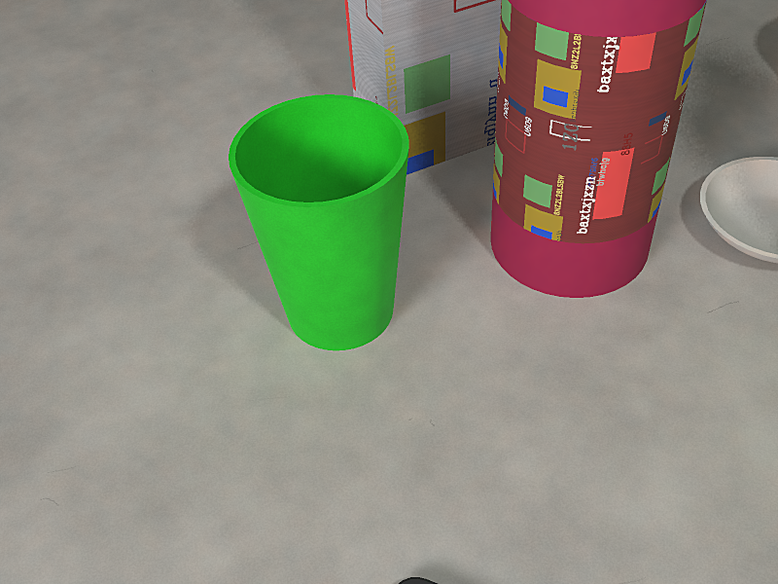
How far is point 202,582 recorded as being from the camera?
0.372m

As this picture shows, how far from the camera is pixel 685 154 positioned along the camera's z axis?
547mm

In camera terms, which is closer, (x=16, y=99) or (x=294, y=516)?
(x=294, y=516)

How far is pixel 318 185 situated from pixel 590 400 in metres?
0.172

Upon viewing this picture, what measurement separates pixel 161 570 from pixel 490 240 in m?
0.248

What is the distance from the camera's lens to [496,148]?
447 millimetres

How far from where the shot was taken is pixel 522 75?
0.392 metres

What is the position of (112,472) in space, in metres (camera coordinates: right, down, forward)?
(-0.128, 0.084, 0.411)

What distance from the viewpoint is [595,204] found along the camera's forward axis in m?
0.422

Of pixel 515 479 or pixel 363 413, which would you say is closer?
pixel 515 479

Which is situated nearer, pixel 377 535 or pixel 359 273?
pixel 377 535

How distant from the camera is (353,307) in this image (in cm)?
42.6

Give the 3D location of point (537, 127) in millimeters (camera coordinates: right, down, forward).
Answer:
(67, -75, 403)

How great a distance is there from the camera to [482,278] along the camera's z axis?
1.586 feet

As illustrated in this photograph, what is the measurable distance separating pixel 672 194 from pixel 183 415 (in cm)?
30.6

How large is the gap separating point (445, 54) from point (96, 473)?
0.288 m

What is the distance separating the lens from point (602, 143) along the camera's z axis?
39.6 centimetres

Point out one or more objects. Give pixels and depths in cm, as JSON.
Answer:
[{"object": "cup", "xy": [330, 239], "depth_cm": 38.4}]
